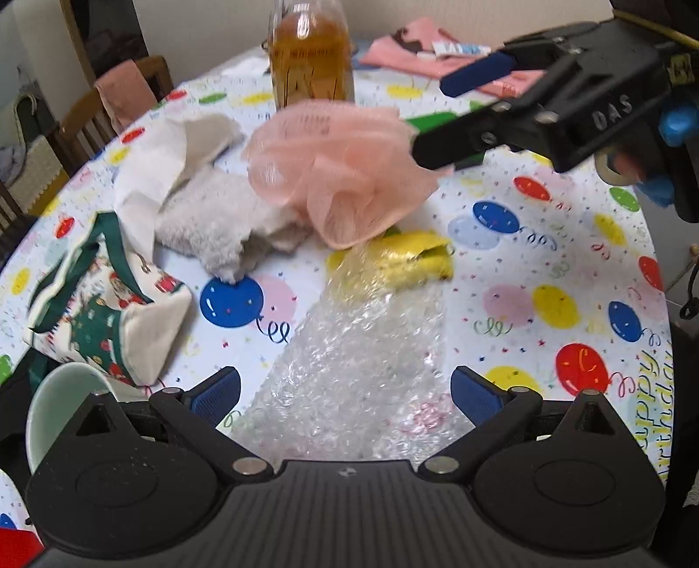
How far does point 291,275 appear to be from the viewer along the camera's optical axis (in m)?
0.237

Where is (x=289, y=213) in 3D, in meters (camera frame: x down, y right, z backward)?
(-0.059, -0.042, -0.239)

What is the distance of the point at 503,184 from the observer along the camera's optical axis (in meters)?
0.284

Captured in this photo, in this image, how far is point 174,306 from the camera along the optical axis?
20.8cm

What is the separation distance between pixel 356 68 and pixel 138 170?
39.3cm

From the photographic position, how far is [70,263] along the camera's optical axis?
21.4 cm

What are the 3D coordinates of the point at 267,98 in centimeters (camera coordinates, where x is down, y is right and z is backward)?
(-27.8, -11.3, -40.4)

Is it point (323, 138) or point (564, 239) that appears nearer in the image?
point (323, 138)

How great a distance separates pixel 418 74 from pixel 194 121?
0.363 metres

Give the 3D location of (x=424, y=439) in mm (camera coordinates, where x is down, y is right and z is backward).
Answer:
(86, 46, -174)

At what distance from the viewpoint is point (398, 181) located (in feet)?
0.633

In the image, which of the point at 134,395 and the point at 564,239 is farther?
the point at 564,239

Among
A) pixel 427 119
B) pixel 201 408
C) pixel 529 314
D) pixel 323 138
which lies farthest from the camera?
pixel 427 119

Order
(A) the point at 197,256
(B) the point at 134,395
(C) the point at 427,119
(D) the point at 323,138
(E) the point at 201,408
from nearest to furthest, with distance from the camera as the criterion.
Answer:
(E) the point at 201,408 < (B) the point at 134,395 < (D) the point at 323,138 < (A) the point at 197,256 < (C) the point at 427,119

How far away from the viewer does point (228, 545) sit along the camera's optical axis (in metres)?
0.036

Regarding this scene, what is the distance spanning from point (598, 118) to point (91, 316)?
290 mm

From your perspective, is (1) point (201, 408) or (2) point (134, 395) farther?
(2) point (134, 395)

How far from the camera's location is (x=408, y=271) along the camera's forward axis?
21.8cm

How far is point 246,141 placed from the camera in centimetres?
34.4

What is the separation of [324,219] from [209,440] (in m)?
0.151

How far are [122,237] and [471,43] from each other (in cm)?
74.6

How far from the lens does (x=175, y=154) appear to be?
0.280 meters

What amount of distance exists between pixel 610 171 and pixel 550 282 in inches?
3.95
